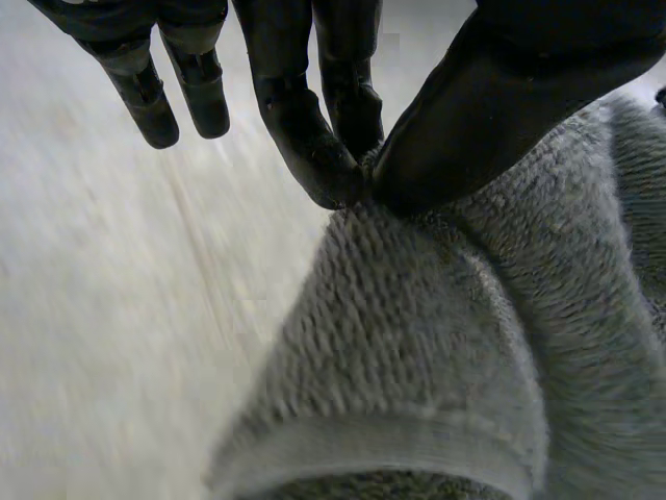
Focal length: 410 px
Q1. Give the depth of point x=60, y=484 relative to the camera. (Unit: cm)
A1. 48.5 cm

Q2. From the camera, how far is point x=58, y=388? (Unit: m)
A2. 0.531 m

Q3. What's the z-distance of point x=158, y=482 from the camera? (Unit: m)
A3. 0.518 m

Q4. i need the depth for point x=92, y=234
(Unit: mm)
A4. 648 mm

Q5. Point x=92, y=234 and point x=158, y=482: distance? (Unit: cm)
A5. 38.5 cm

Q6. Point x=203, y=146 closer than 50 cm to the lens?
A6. No

